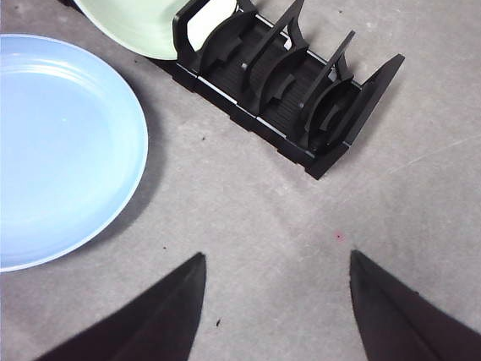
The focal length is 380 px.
**relative to the blue plate at (73, 127), is the green plate at (133, 5) down or up in the photo**
Up

**Without touching the camera, which way should the blue plate at (73, 127) be moved sideways so that it's centred horizontally in the frame?**
Right

**Horizontally speaking, would a leftward step take the gripper toward the green plate at (133, 5)? True or false?**
True

